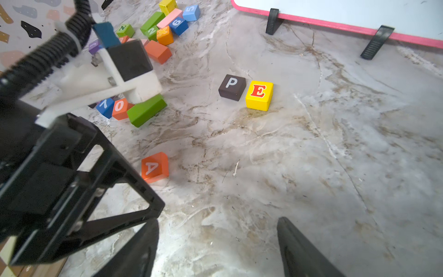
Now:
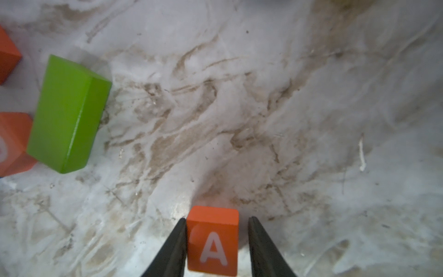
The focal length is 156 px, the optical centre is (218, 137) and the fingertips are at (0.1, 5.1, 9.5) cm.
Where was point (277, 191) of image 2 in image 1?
[198, 169]
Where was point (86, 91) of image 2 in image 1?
[158, 102]
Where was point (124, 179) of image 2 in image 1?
[146, 138]
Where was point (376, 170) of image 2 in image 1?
[239, 177]
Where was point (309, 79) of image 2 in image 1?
[229, 131]
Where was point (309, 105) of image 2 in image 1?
[225, 140]
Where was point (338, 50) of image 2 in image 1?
[242, 125]
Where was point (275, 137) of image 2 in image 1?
[208, 147]
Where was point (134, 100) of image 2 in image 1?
[170, 113]
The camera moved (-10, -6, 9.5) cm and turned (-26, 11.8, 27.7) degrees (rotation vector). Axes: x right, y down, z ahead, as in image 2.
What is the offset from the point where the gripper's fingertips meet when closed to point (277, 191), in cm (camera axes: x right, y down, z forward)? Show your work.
In image 1: (198, 169)
Lens distortion: small
Corrected for the turn = (198, 169) rotated by (26, -11.8, -27.7) degrees = (166, 113)
Parallax in x = 166 - 277 = -111 px
Pixels from centre = 166 - 218 = -52 px
Depth = (focal length * move right - pixels from centre * move ahead) / parallax = (156 * (-10) - (-52) * 9.5) / (-111) = (-1560 - (-494)) / (-111) = -1066 / (-111) = 9.6 cm
Right of the camera ≈ 3.7 cm
Down from the camera ≈ 3.1 cm
From the fingertips = (right, down, depth) - fingertips = (3.7, 3.1, 9.6) - (0.1, 5.1, 9.5) = (3.6, -2.0, 0.1) cm
Is that point where the fingertips would close? maybe
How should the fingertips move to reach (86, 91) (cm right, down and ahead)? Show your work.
In image 1: (158, 102)
Lens distortion: small, but non-square pixels can throw off triangulation
Depth ≈ 8.7 cm
Right of the camera ≈ -7.4 cm
Down from the camera ≈ -2.4 cm
From the fingertips = (right, down, depth) - fingertips = (-7.4, -2.4, 8.7) - (0.1, 5.1, 9.5) = (-7.5, -7.5, -0.8) cm
Is that point where the fingertips would close? no
